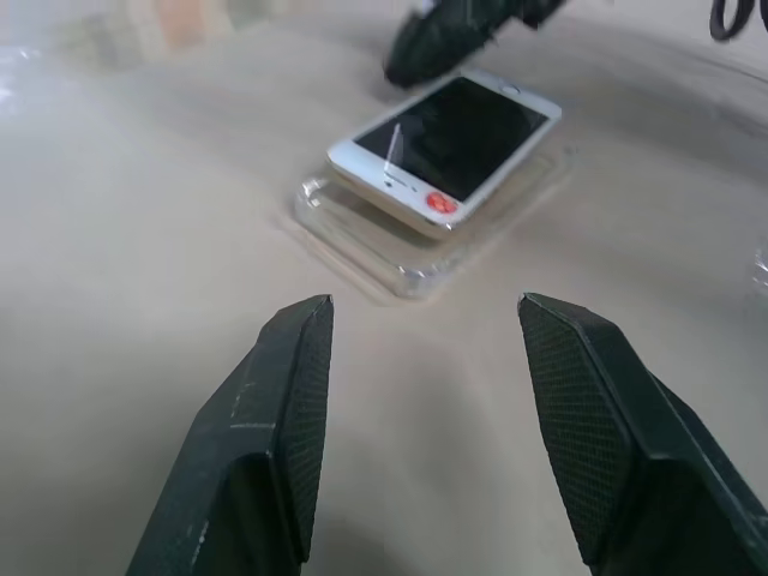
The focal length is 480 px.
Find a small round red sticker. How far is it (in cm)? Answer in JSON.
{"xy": [438, 203], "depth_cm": 16.3}
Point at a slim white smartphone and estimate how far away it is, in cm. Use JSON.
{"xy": [430, 161], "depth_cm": 17.8}
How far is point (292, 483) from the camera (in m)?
0.064
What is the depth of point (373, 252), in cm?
16.7
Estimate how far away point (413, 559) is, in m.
0.098
